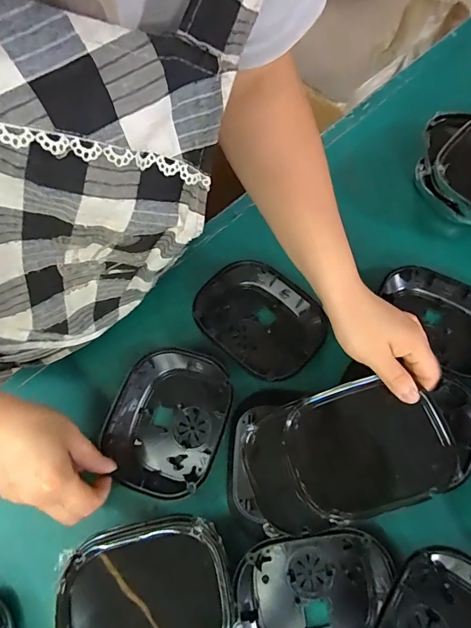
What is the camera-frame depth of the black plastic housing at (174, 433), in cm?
41.6
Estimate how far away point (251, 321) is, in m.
0.441
